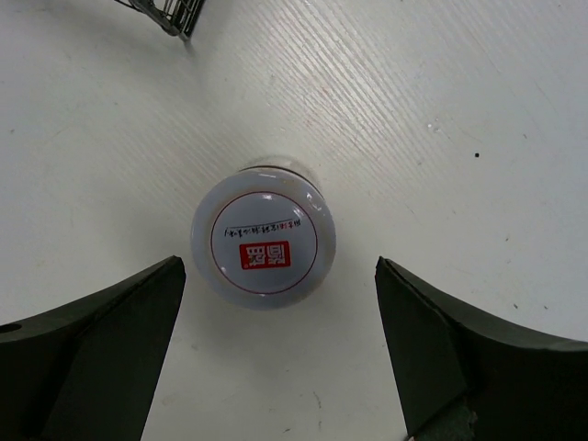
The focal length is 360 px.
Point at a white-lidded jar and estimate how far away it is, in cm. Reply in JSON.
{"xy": [264, 243], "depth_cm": 14.8}
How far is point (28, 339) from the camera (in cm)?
6.5
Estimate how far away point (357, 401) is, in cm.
27.7
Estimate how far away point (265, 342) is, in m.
0.266
